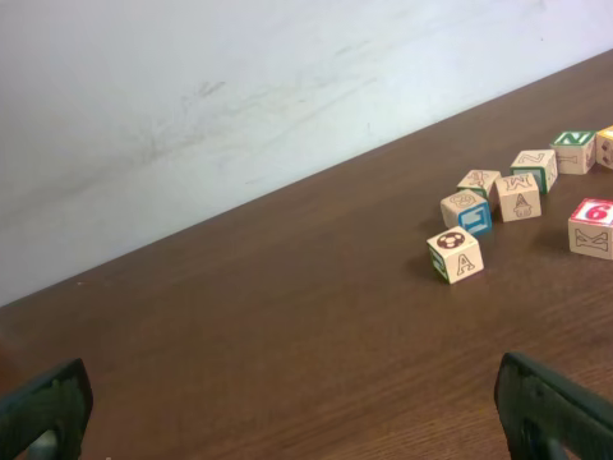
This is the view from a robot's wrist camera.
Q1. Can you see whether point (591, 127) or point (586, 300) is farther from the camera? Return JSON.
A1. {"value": "point (591, 127)"}

